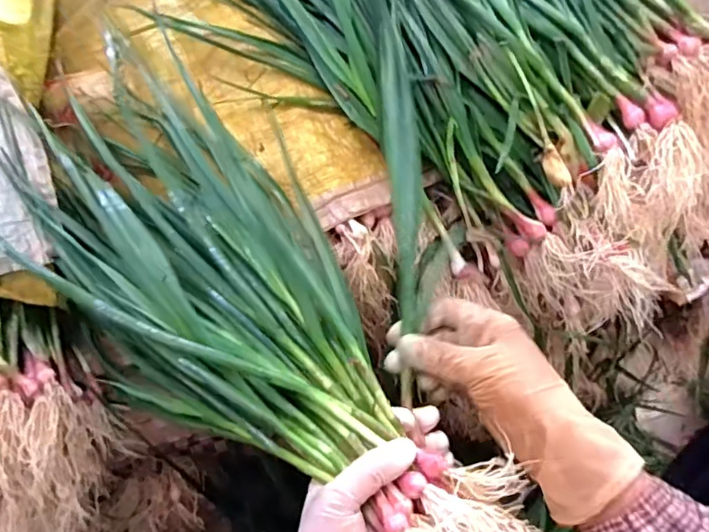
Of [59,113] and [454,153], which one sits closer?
[454,153]

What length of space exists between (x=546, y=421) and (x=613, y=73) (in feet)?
0.974

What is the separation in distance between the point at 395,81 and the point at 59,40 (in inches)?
17.49

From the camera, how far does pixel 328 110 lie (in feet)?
1.775

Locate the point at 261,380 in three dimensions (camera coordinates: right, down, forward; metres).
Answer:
(-0.065, 0.081, 0.393)

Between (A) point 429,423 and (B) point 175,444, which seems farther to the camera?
(B) point 175,444

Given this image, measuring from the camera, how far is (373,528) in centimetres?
33.1

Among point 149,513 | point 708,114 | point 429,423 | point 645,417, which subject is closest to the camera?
point 429,423

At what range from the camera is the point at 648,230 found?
469 millimetres

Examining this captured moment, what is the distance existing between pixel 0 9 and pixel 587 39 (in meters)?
0.576

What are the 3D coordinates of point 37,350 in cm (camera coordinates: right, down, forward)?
(-26.7, 7.3, 48.3)

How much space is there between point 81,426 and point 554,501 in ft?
1.235

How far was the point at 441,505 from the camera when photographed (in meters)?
0.320

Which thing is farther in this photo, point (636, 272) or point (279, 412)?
point (636, 272)

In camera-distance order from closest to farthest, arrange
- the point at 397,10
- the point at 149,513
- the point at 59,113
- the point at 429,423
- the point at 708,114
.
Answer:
the point at 429,423 < the point at 708,114 < the point at 397,10 < the point at 149,513 < the point at 59,113

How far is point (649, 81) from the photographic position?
1.565 feet

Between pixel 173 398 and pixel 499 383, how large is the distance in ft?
0.811

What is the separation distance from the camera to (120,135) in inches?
22.40

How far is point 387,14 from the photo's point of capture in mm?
505

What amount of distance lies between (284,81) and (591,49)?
0.886ft

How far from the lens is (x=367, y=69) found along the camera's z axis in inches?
20.51

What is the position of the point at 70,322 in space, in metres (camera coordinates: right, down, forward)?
(-0.268, 0.056, 0.543)

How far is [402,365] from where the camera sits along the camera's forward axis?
389 mm
